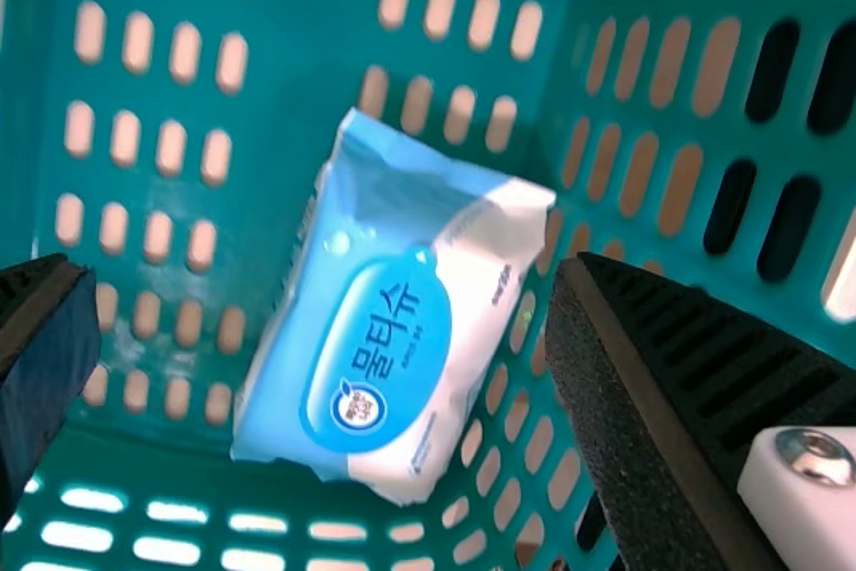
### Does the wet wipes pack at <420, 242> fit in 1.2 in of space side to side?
no

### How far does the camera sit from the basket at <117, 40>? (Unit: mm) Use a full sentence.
Looking through the camera, the basket at <117, 40> is about 236 mm away.

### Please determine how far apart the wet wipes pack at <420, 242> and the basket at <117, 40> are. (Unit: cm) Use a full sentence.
The basket at <117, 40> lies at a distance from the wet wipes pack at <420, 242> of about 13.7 cm.

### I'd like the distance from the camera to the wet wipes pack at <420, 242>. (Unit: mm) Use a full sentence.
From where the picture was taken, the wet wipes pack at <420, 242> is about 212 mm away.

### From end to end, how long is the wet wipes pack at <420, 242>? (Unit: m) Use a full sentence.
The maximum extent of the wet wipes pack at <420, 242> is roughly 0.130 m.

